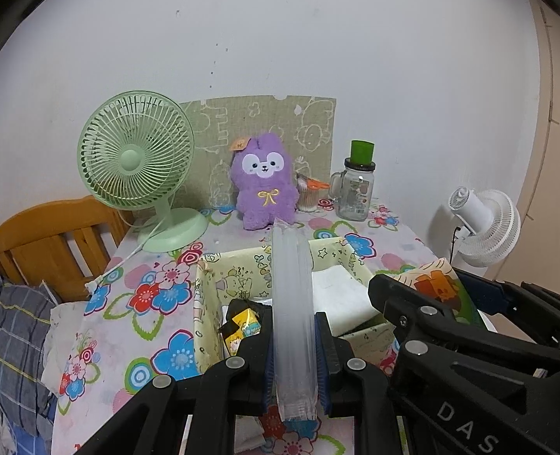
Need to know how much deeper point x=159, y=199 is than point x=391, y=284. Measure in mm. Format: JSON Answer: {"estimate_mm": 303}
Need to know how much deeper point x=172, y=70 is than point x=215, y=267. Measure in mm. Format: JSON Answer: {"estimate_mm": 145}
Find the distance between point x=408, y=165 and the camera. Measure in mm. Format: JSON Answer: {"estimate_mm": 659}
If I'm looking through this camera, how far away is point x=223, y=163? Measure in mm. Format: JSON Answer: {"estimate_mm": 581}
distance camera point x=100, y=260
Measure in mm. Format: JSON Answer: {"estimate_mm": 600}
